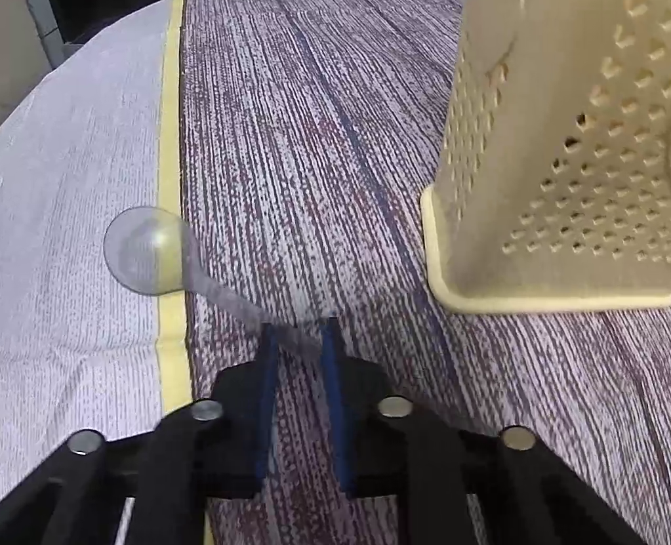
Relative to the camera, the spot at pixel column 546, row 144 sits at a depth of 0.075 m.
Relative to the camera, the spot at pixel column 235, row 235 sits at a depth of 0.158 m.
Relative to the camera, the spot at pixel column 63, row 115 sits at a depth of 0.202 m.
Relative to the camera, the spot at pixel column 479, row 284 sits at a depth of 0.132 m.
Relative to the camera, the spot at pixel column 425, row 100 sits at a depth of 0.210 m.
